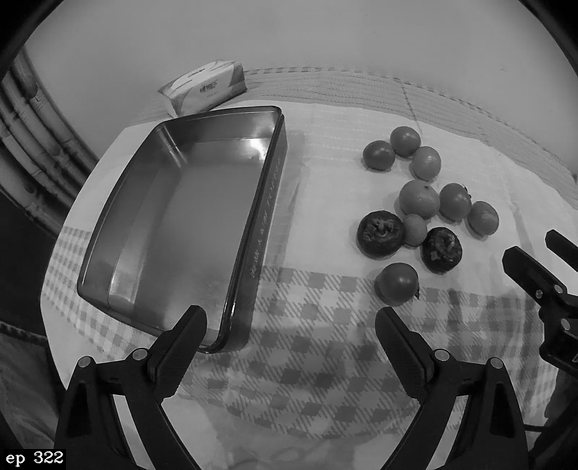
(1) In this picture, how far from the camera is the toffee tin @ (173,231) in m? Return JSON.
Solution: {"estimate_m": 0.210}
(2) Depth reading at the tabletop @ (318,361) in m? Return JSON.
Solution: {"estimate_m": 0.149}
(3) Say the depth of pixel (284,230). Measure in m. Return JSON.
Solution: {"estimate_m": 0.197}
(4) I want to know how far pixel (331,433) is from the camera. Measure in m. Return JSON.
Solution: {"estimate_m": 0.122}
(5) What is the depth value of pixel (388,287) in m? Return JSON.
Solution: {"estimate_m": 0.149}
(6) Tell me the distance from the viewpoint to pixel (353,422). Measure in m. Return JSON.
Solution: {"estimate_m": 0.124}
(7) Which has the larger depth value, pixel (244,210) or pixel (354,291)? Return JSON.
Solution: {"estimate": "pixel (244,210)"}
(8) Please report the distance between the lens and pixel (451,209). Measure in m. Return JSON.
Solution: {"estimate_m": 0.173}
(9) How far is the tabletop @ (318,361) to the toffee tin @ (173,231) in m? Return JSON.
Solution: {"estimate_m": 0.185}
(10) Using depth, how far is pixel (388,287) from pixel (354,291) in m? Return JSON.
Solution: {"estimate_m": 0.029}
